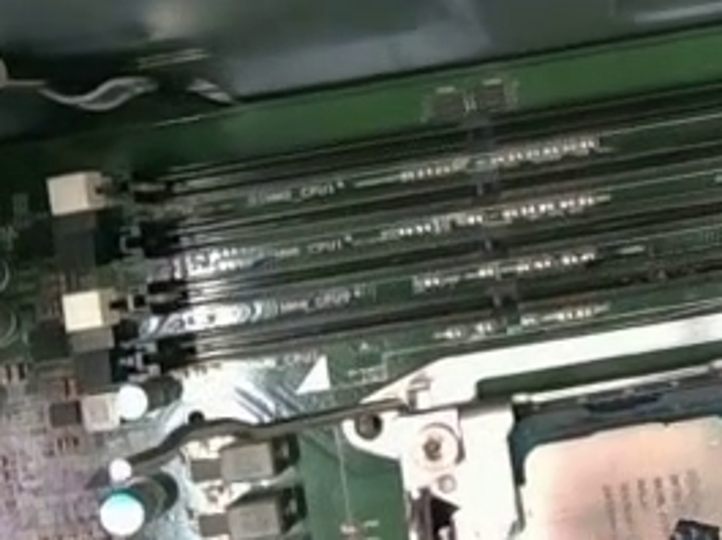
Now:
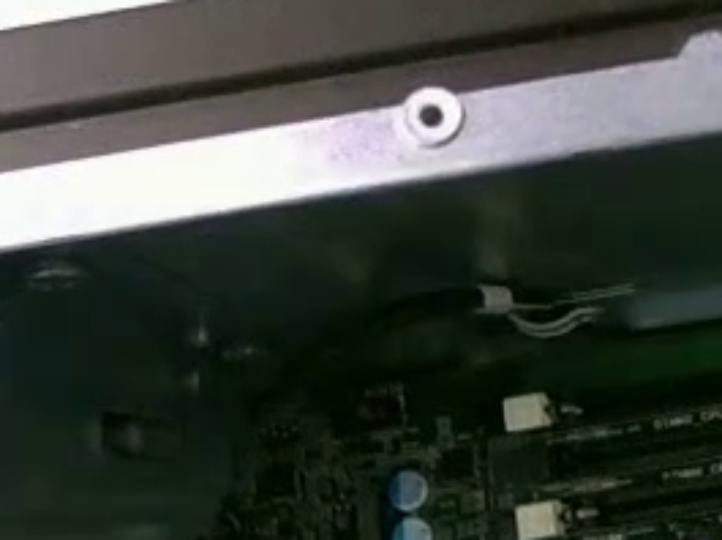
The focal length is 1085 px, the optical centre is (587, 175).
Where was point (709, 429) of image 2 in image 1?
[308, 206]
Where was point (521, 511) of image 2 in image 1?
[70, 299]
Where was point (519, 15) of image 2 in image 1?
moved
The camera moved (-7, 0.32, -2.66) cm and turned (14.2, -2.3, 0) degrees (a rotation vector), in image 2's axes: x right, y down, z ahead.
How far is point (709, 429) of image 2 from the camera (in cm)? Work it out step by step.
Same point in image 1: (308, 206)
Lens distortion: small
Without the rotation = (308, 206) rotated by (-14.2, 2.3, 0) degrees = (344, 481)
Disparity in x = 344 - 709 = -365 px
Pixels from centre = 344 - 587 = -243 px
Depth = (focal length * move right - pixels from centre * move ahead) / disparity = (1085 * (-7) - (-243) * (-2.66)) / (-365) = (-7595 - 646.38) / (-365) = -8241.38 / (-365) = 22.6 cm
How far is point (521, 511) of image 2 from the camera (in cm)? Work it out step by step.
Same point in image 1: (70, 299)
Lens distortion: small
Without the rotation = (70, 299) rotated by (-14.2, 2.3, 0) degrees = (93, 580)
Disparity in x = 93 - 521 = -428 px
Pixels from centre = 93 - 587 = -494 px
Depth = (focal length * move right - pixels from centre * move ahead) / disparity = (1085 * (-7) - (-494) * (-2.66)) / (-428) = (-7595 - 1314.04) / (-428) = -8909.04 / (-428) = 20.8 cm
